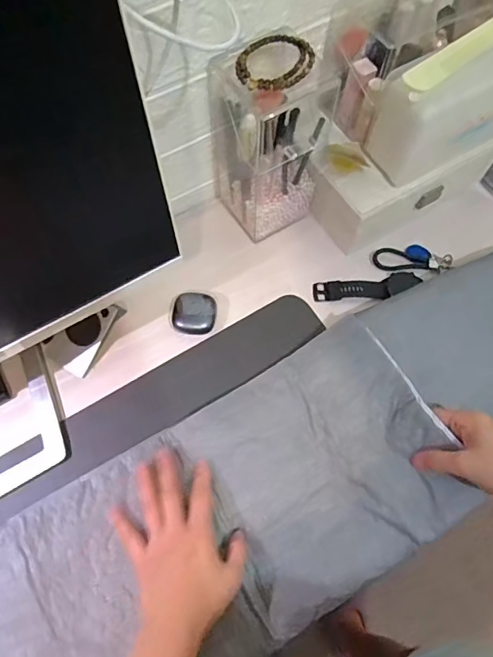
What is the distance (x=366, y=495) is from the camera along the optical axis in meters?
0.463

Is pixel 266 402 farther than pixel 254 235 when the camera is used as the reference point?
No

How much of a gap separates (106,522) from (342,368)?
292 mm

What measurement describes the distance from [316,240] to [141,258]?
0.791 ft

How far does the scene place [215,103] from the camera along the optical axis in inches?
19.55

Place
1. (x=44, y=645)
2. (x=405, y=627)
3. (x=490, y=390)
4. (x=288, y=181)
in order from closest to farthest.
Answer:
(x=44, y=645)
(x=490, y=390)
(x=288, y=181)
(x=405, y=627)

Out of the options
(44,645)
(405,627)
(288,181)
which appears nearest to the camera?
(44,645)

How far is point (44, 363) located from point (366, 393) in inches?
14.53

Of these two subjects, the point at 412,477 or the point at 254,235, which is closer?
the point at 412,477

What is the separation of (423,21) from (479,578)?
1.191m

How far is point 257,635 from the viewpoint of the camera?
0.433 meters

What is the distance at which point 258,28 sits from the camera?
1.510 ft

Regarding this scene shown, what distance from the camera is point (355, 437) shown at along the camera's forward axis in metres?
0.487

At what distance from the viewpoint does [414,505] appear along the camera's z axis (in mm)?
446

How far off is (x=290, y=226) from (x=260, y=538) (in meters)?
0.382

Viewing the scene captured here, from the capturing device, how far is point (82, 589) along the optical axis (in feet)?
1.467

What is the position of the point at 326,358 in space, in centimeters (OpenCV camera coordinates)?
(8.9, 3.3, 51.4)

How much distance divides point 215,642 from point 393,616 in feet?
3.221

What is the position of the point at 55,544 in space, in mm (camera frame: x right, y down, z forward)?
(-190, 215, 461)

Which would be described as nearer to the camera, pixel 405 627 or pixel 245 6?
pixel 245 6

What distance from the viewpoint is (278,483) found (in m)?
0.487

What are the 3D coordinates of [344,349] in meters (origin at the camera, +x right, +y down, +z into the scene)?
(0.108, 0.023, 0.511)

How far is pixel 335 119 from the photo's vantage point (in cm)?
57.2
